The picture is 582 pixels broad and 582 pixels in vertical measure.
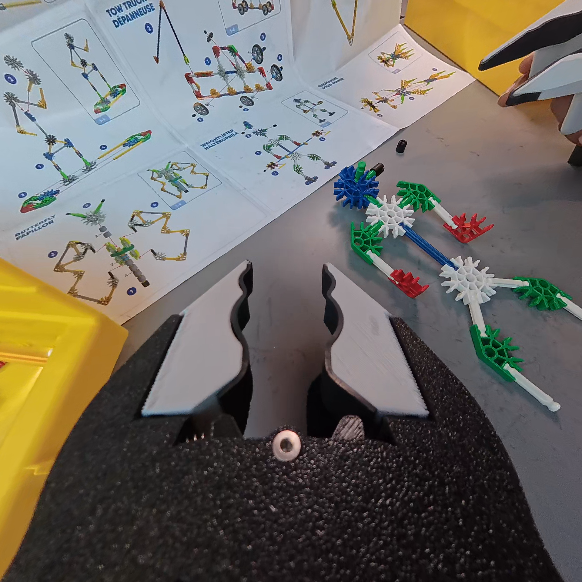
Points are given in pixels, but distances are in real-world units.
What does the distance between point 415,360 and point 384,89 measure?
38.7cm

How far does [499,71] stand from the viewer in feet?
0.996

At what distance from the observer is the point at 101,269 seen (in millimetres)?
192

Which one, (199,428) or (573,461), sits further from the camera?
(573,461)

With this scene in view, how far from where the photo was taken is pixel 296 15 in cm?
28.1

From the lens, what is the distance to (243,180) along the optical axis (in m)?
0.242

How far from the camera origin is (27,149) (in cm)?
23.6

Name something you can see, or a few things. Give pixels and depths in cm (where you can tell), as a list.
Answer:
- instruction sheet (157, 142): 26.3 cm
- small black cap (401, 145): 25.7 cm
- grey worktop (536, 458): 13.6 cm
- yellow bin (38, 362)
- blue rod (426, 247): 18.9 cm
- blue snowflake connector (354, 190): 20.5 cm

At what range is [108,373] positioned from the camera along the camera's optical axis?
134 mm

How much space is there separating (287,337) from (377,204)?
13.1 centimetres

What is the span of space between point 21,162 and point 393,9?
1.616 ft

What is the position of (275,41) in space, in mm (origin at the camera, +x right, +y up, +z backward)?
(-19, 296, -290)

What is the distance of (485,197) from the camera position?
0.756 feet

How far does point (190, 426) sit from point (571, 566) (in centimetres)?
19.4

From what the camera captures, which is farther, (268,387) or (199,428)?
(268,387)

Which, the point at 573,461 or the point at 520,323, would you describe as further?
the point at 520,323

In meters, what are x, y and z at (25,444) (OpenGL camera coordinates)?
(-0.104, -0.060, -0.096)

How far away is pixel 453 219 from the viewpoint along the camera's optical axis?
0.655 ft
